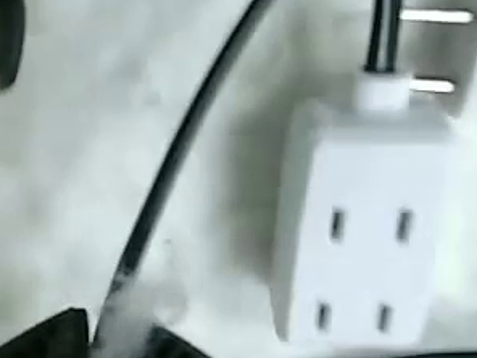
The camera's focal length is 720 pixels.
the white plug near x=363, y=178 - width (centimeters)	3
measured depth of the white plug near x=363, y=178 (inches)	5
